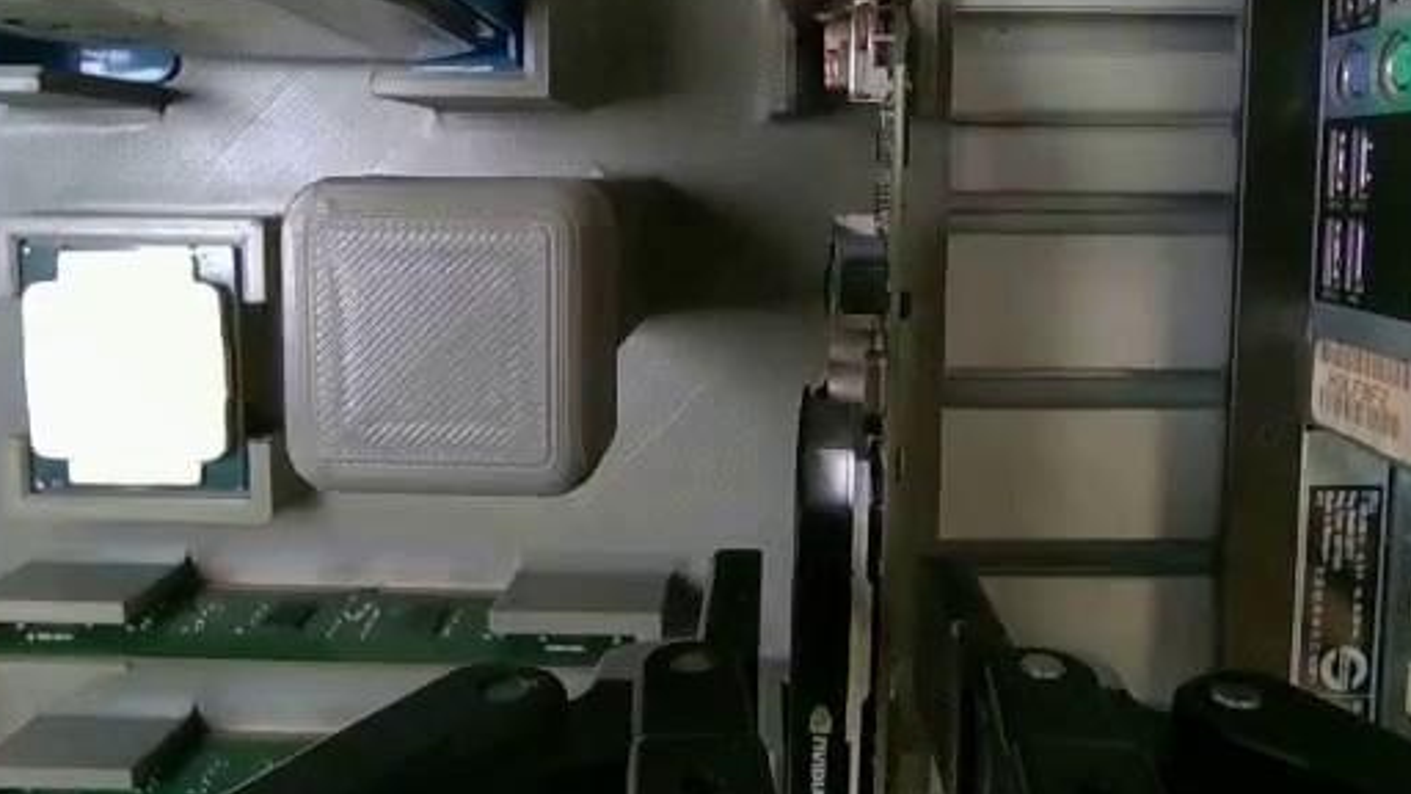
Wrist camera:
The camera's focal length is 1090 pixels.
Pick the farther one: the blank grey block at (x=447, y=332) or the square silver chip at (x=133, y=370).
The square silver chip, by depth.
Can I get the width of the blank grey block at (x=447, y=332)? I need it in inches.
1.2 inches
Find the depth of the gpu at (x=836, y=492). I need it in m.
Around 0.164 meters.
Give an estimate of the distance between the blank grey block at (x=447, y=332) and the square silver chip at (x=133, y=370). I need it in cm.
Roughly 16.5 centimeters in a straight line.
